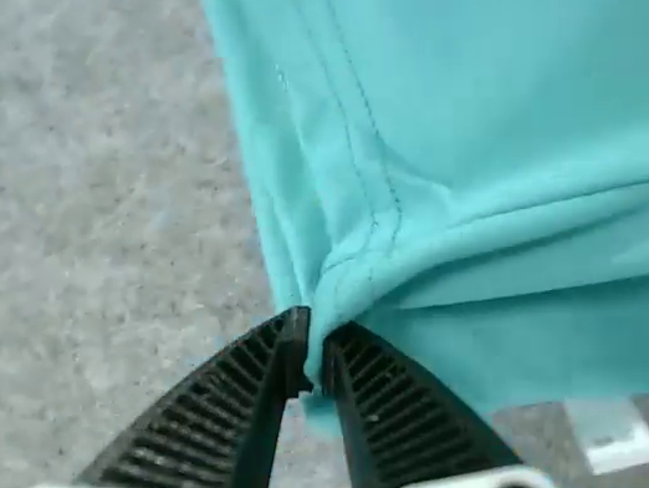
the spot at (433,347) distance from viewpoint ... 13 centimetres
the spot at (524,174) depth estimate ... 12 centimetres
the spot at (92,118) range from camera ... 14 centimetres
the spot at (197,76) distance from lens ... 14 centimetres
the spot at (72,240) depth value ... 15 centimetres
